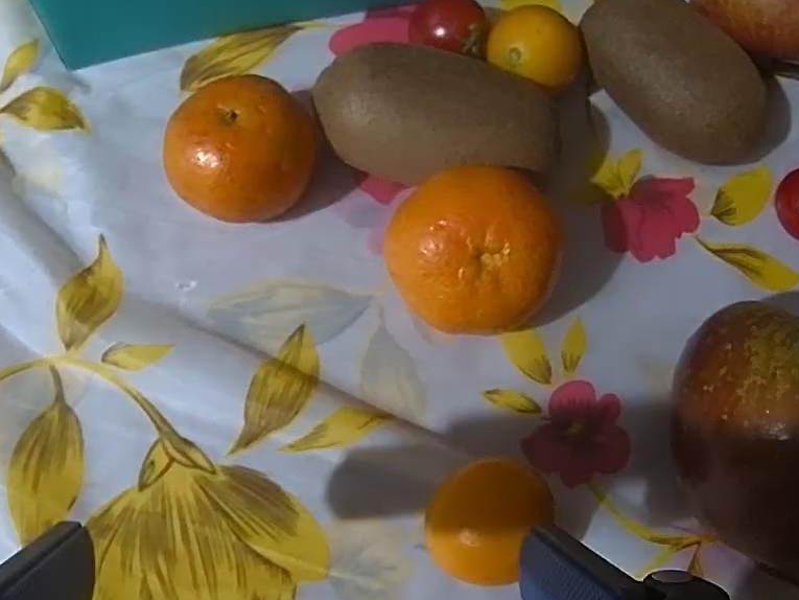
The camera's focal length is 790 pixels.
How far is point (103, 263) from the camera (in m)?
0.24
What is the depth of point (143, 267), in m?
0.23
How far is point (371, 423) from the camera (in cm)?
21.3
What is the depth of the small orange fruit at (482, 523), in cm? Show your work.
Real size: about 3.3 cm
Opposite edges: (449, 575), (522, 462)
Size in pixels = sqrt((522 - 449)^2 + (575 - 462)^2) = 135 px
Depth = focal length * real size / size in pixels = 790 * 3.3 / 135 = 19.3 cm
